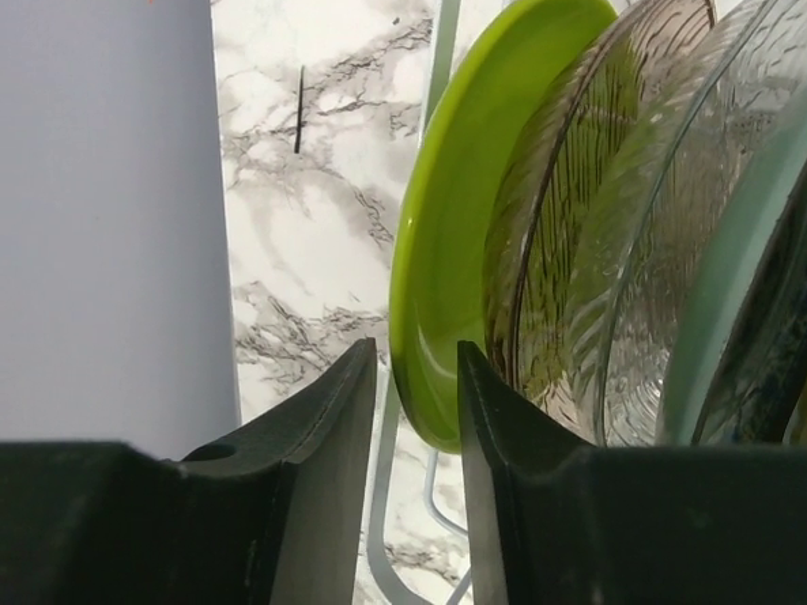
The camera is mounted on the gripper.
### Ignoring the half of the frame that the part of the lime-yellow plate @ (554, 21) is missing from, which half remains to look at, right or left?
right

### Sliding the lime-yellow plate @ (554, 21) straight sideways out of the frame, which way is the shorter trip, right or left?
right

